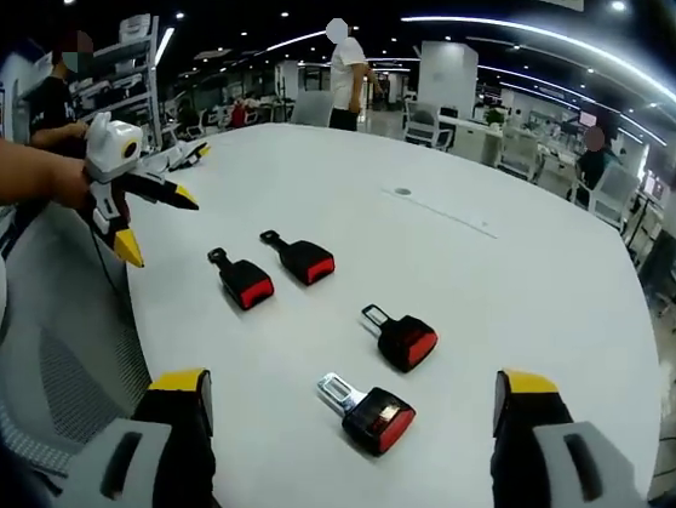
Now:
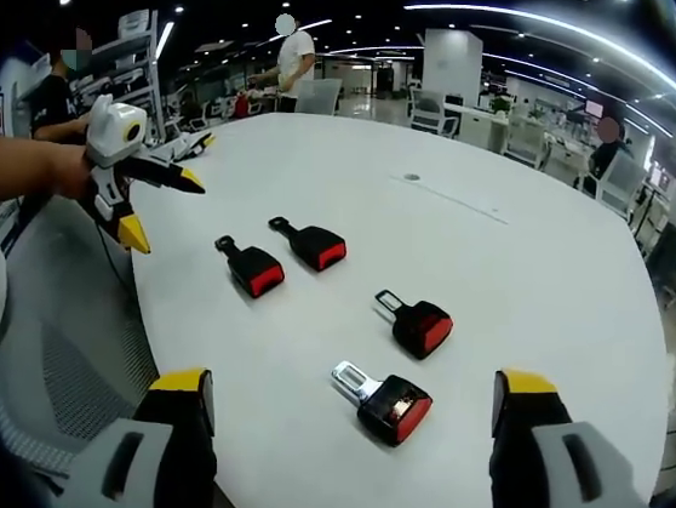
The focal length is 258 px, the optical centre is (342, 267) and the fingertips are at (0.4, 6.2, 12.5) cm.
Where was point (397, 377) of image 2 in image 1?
[381, 389]
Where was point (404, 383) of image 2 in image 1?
[387, 395]
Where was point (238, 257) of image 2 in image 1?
[229, 270]
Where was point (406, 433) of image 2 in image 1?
[389, 443]
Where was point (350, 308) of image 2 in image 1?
[337, 322]
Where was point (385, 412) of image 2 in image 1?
[368, 423]
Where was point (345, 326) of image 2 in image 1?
[332, 340]
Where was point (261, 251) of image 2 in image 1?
[251, 264]
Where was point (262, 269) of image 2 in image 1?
[252, 282]
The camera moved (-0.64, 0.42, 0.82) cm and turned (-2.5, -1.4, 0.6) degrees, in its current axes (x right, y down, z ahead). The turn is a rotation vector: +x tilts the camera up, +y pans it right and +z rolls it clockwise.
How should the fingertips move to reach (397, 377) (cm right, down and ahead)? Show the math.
In image 1: (381, 389)
Lens distortion: small
Corrected for the turn = (381, 389) rotated by (2.5, 1.4, -0.6) degrees = (388, 376)
Shift in x = 388 − 397 = -9 px, too small to triangulate
Estimated depth ≈ 20.1 cm
Right of the camera ≈ 4.7 cm
Down from the camera ≈ 9.3 cm
From the fingertips = (right, down, depth) − fingertips = (4.7, 9.3, 20.1) − (0.4, 6.2, 12.5) = (4.3, 3.1, 7.6) cm
Between the fingers? no
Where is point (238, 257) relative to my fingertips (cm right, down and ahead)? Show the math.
In image 1: (229, 270)
Lens distortion: small
Corrected for the turn = (229, 270) rotated by (2.5, 1.4, -0.6) degrees = (236, 260)
Shift in y = 260 − 257 = 3 px, too small to triangulate
Estimated depth ≈ 32.6 cm
Right of the camera ≈ -14.0 cm
Down from the camera ≈ -1.3 cm
From the fingertips = (right, down, depth) − fingertips = (-14.0, -1.3, 32.6) − (0.4, 6.2, 12.5) = (-14.4, -7.5, 20.1) cm
Between the fingers? no
